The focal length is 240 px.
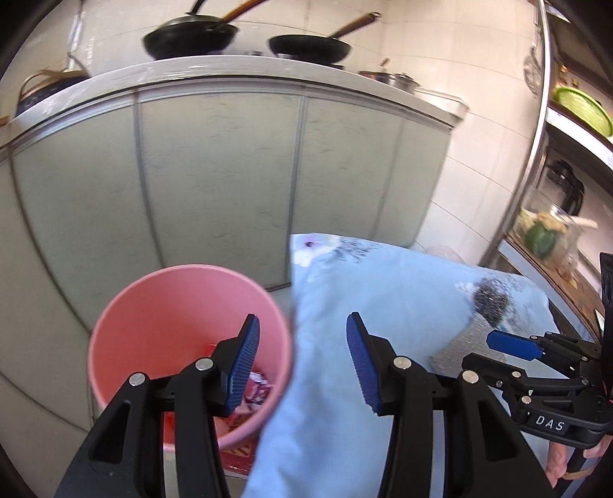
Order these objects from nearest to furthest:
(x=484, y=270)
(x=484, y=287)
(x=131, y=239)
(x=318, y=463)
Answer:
(x=318, y=463), (x=484, y=287), (x=484, y=270), (x=131, y=239)

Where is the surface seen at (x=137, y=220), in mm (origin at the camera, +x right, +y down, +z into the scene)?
(-410, -97, 468)

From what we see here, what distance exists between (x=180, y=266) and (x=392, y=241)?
1004mm

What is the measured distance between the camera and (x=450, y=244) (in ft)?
3.321

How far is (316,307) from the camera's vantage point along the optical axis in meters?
0.263

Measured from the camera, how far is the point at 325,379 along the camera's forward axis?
0.199 meters

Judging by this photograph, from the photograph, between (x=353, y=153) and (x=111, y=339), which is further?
(x=353, y=153)

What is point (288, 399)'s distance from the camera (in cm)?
17.7

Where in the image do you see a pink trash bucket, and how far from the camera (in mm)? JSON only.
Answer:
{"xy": [154, 305], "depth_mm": 267}

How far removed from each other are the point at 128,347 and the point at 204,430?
10.59 inches

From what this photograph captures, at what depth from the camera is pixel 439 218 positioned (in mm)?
1035

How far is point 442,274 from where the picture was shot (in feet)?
1.114

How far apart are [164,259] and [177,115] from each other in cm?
38.0

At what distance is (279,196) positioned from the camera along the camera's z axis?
644 mm

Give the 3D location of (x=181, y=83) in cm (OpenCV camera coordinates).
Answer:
(-25.5, -36.5, 33.5)

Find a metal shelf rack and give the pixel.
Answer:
(536,160)

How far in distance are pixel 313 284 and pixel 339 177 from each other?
51.0 cm

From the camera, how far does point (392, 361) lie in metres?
0.076

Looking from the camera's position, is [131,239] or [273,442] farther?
[131,239]

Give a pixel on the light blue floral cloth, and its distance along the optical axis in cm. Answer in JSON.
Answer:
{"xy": [383, 290], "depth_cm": 30.3}
